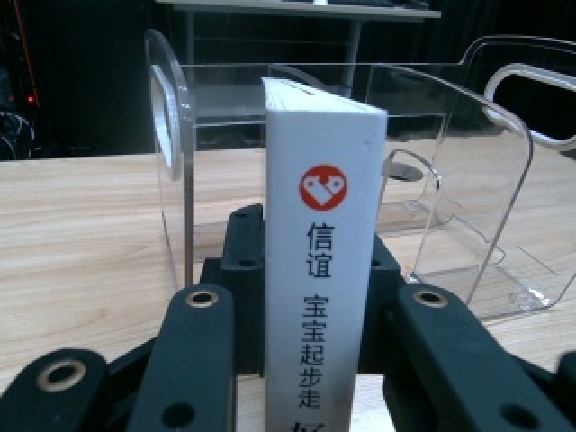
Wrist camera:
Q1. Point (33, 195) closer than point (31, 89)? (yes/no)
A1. Yes.

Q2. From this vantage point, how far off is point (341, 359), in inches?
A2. Approx. 3.0 inches.

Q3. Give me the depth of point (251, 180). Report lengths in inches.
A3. Approx. 15.3 inches.

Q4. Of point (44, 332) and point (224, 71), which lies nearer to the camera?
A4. Point (44, 332).

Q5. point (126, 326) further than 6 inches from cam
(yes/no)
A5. Yes.

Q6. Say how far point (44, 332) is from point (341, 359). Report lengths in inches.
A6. Approx. 7.8 inches.

